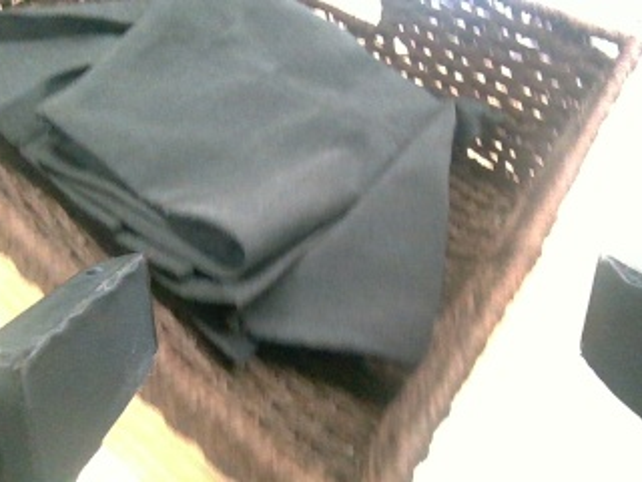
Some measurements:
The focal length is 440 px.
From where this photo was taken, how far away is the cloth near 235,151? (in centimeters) 25.7 cm.
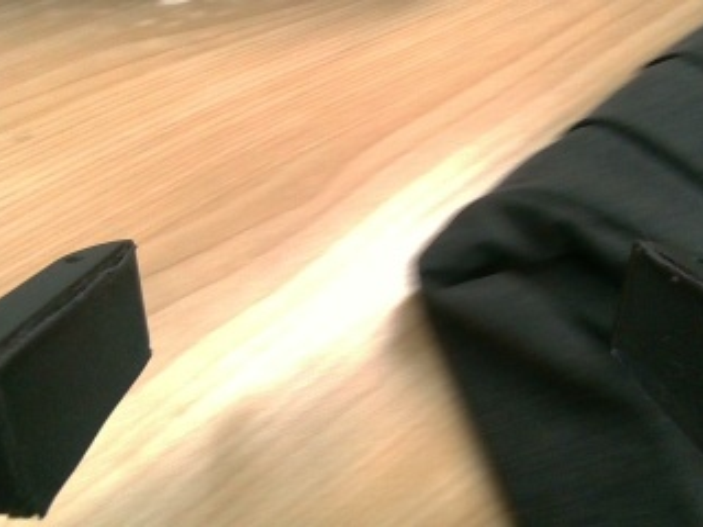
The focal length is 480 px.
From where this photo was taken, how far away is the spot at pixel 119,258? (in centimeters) 7.9 cm.
